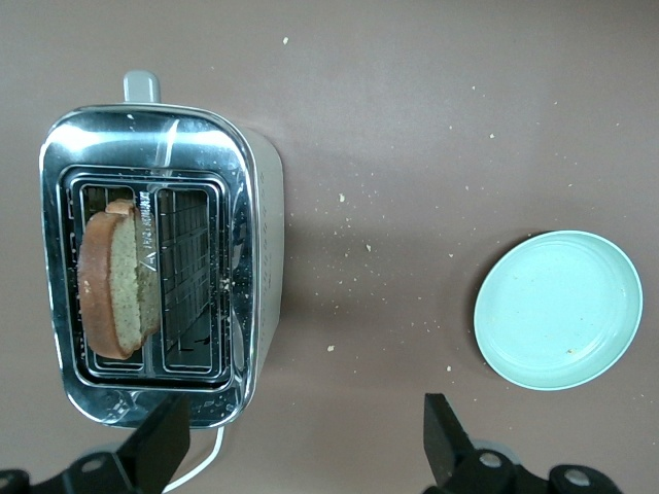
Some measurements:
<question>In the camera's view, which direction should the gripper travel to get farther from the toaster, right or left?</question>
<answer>right</answer>
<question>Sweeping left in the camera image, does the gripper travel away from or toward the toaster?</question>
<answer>toward</answer>
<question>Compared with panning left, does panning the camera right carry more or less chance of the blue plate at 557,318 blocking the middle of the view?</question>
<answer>more</answer>
